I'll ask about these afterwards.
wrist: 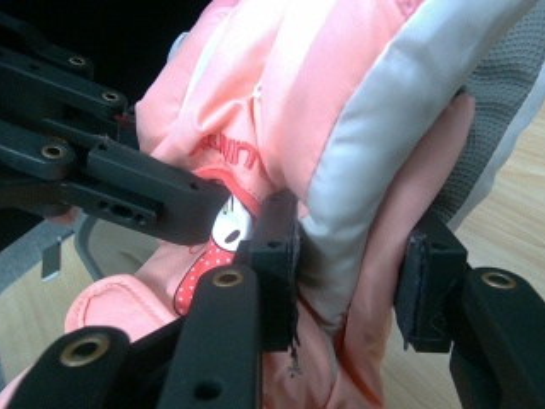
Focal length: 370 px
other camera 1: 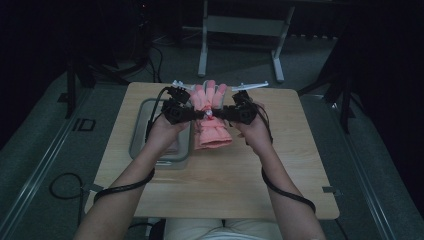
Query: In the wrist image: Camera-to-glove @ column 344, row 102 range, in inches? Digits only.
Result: 2.7
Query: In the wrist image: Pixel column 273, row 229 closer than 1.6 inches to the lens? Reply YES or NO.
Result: NO.
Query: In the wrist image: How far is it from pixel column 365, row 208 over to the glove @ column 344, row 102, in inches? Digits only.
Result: 0.9
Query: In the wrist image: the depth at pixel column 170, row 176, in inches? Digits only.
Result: 3.6
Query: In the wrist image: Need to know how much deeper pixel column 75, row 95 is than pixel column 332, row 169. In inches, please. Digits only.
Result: 2.2
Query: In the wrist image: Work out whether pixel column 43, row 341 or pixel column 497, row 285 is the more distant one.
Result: pixel column 43, row 341
